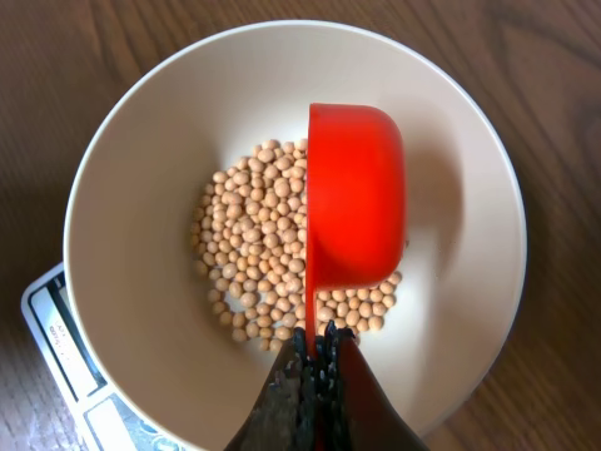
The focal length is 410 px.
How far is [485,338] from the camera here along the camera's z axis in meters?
0.139

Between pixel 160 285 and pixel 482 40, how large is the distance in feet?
0.856

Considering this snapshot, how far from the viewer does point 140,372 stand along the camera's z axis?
0.482 feet

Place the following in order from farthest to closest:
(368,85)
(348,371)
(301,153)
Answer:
(301,153) > (368,85) > (348,371)

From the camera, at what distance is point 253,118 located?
8.00 inches

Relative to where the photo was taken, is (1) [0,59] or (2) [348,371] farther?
(1) [0,59]

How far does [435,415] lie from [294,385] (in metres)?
0.079

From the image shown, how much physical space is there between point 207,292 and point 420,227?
0.108m

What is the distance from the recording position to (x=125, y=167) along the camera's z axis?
6.59 inches

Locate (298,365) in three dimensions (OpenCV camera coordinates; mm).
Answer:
(0, 29, 83)

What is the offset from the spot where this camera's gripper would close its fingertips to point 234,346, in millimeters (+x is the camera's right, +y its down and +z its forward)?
(-33, 23, 100)

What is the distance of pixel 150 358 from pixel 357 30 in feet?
0.501

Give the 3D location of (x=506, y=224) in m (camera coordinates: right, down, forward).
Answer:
(0.075, 0.000, 0.145)

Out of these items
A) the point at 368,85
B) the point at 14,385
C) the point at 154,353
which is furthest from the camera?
the point at 14,385

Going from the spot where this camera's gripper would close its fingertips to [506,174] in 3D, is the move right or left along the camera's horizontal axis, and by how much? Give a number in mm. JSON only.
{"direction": "right", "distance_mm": 74}

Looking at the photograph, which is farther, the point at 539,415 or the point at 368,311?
the point at 539,415

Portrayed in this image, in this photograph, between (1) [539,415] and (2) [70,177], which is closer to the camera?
(1) [539,415]

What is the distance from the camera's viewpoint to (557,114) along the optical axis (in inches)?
10.37

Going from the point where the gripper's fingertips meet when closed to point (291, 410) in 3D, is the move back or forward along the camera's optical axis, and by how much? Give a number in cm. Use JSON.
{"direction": "back", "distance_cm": 2.8}

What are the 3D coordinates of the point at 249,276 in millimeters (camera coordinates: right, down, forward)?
(-25, 25, 200)

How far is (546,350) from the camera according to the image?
0.232 meters

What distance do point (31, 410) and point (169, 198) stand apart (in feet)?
0.507

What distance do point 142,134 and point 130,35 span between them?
160mm

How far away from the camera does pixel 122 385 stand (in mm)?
137

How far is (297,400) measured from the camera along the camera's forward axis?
70 mm

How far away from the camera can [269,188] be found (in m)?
0.208

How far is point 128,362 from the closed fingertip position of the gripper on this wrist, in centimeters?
8.2
